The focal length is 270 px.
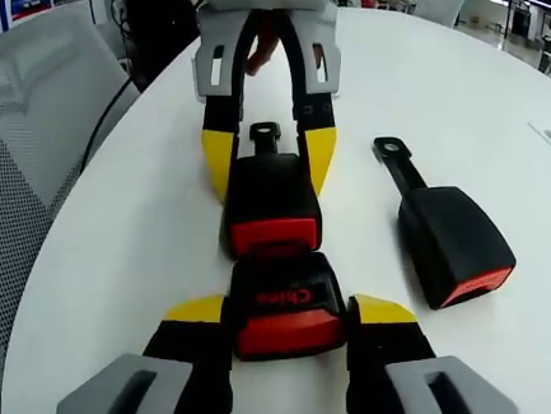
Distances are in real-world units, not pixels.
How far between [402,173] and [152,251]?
0.609 ft

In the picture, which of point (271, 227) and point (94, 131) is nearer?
point (271, 227)

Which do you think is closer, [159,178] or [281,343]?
[281,343]

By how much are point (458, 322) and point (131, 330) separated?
17.6cm

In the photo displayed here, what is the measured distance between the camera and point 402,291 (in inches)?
5.15

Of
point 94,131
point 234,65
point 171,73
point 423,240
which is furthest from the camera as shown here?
point 171,73

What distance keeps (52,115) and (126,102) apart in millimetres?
130

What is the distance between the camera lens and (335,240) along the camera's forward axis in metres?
0.160

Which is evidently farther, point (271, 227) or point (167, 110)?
point (167, 110)

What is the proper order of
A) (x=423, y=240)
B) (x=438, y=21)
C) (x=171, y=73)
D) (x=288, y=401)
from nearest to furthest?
(x=288, y=401), (x=423, y=240), (x=171, y=73), (x=438, y=21)

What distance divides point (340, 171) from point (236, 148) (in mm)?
82

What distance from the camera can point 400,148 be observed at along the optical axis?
21.0cm

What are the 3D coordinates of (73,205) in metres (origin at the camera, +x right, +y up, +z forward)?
(-0.184, -0.004, 0.195)

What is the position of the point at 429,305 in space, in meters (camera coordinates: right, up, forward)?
(0.082, -0.055, 0.122)

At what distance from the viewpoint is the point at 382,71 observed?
0.372 meters

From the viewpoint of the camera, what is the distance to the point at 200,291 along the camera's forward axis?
141 mm

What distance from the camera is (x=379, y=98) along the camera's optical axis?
296mm

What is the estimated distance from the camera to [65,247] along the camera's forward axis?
0.161m

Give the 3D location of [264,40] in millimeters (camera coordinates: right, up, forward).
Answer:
(-10, 133, 186)

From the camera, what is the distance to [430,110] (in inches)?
10.82

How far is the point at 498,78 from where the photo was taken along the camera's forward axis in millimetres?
399

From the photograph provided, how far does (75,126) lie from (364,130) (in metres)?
0.346

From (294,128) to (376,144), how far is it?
8.1 cm
